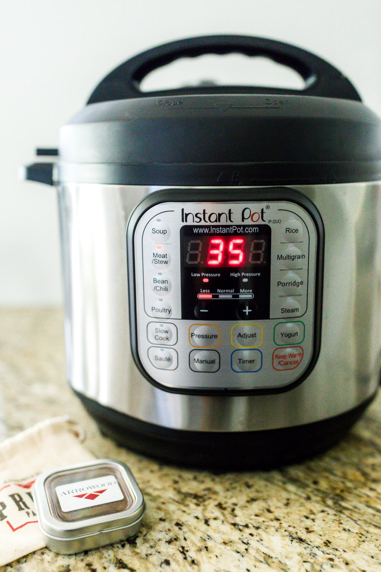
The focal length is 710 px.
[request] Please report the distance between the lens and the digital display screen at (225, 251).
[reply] 49.2 centimeters, roughly.
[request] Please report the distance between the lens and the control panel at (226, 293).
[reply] 49.8 centimeters, roughly.
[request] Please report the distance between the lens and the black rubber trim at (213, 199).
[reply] 48.5 centimeters, roughly.
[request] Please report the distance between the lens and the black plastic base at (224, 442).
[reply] 53.2 centimeters, roughly.
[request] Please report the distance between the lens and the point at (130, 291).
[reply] 52.1 centimeters, roughly.
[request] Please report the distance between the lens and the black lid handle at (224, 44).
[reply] 55.8 centimeters, roughly.
